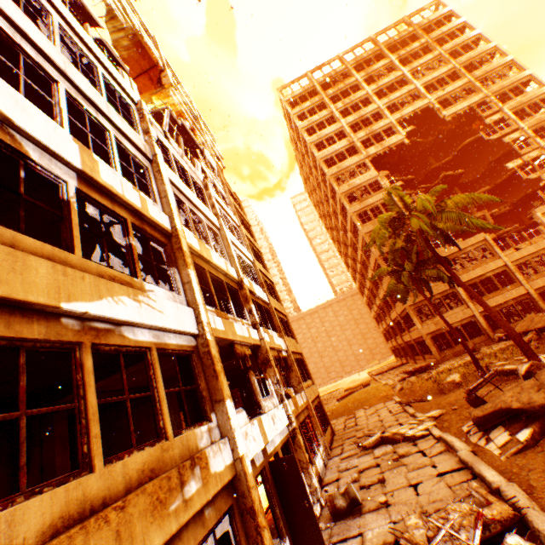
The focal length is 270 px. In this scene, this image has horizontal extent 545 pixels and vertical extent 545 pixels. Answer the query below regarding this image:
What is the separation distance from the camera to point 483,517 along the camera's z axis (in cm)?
520

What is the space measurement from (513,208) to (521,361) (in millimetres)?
26051

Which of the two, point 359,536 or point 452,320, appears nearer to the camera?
point 359,536

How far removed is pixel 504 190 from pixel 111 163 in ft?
149

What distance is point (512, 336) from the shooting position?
13672 millimetres

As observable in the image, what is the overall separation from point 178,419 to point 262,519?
7.23m

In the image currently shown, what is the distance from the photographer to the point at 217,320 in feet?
26.4

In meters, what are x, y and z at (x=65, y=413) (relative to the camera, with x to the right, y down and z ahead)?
(-5.57, 3.79, 7.32)

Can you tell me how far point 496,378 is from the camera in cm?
1486

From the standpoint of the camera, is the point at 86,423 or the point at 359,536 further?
the point at 359,536

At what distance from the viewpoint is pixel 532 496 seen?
5.69 m

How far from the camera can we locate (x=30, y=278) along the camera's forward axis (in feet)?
10.7

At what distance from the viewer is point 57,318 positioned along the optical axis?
138 inches

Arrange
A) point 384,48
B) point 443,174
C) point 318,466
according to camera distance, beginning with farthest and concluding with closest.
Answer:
point 384,48, point 443,174, point 318,466

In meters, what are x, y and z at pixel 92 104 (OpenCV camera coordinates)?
(-4.57, -4.27, 6.91)

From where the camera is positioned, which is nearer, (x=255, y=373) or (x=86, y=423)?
(x=86, y=423)

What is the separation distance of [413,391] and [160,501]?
75.6ft

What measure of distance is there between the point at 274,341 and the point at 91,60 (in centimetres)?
1253

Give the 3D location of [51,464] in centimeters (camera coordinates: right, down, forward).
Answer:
(-539, 469, 665)

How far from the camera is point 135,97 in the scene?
400 inches

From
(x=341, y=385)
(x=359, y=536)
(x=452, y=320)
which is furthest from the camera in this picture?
(x=341, y=385)

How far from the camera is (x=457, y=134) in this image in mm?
36562

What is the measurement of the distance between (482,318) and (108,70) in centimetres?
3160
